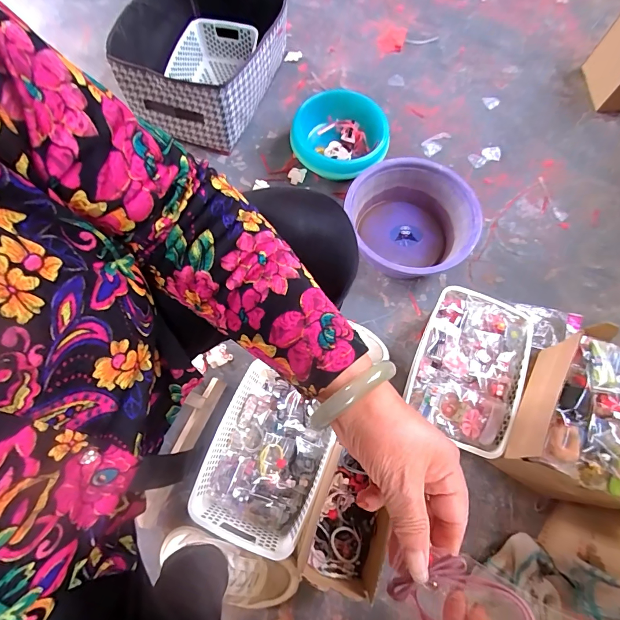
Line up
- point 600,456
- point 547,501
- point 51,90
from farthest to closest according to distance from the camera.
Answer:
point 547,501, point 600,456, point 51,90

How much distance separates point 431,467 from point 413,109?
3.570 feet

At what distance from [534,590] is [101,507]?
2.334 ft

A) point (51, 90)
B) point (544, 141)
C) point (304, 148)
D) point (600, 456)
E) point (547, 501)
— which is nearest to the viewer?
point (51, 90)

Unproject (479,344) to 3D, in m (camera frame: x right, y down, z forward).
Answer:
(0.328, 0.068, 0.697)

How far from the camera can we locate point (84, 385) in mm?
221

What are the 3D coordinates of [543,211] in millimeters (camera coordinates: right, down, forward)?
(591, -248, 908)

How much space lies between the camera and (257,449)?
26.34 inches

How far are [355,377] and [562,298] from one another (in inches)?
32.22

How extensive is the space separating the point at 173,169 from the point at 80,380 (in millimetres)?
157

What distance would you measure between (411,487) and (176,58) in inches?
50.04

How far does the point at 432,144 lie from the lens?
3.230ft

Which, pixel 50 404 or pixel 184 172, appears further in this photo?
pixel 184 172

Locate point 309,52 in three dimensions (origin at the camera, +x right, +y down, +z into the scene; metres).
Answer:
(-0.003, -0.870, 1.213)

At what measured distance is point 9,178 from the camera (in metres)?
0.173

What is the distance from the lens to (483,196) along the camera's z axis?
960 millimetres

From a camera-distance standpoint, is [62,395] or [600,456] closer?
[62,395]

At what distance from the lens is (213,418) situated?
0.734 m

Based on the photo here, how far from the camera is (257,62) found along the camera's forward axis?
90.1cm

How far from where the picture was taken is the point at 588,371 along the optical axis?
1.862 ft

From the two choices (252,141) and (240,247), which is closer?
(240,247)

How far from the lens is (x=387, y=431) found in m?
0.228

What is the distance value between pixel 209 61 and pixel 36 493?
1.297 meters
